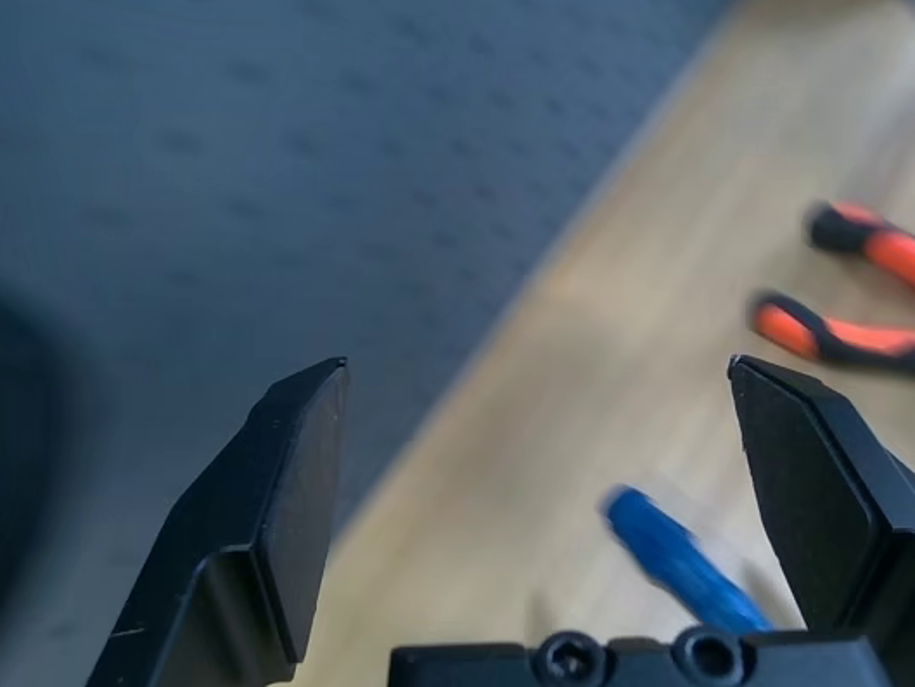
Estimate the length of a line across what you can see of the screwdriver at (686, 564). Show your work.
True size ≈ 1.9 cm
Edges: (662, 587), (701, 551)
Size in pixels = √((701 - 662)² + (587 - 551)²) = 53 px
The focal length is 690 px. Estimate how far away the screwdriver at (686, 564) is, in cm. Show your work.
Distance = focal length · true size / size in pixels = 690 · 1.9 / 53 = 24.7 cm
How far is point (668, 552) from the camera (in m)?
0.232
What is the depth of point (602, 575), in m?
0.252
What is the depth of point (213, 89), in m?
0.155
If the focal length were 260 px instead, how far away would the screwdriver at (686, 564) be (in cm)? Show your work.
Distance = focal length · true size / size in pixels = 260 · 1.9 / 53 = 9.3 cm
